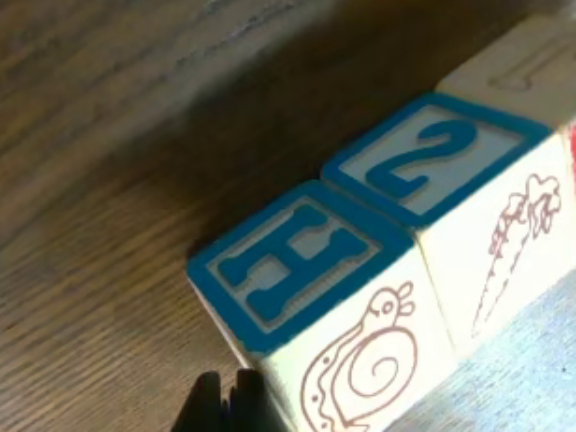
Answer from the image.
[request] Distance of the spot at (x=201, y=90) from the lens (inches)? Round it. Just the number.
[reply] 4
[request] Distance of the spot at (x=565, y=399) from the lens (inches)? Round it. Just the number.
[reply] 8
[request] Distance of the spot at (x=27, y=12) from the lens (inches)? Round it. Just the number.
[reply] 3
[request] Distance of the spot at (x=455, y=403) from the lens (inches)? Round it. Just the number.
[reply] 7
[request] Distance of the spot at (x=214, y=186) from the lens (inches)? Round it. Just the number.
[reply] 4
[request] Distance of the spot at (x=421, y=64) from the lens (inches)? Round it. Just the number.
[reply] 5
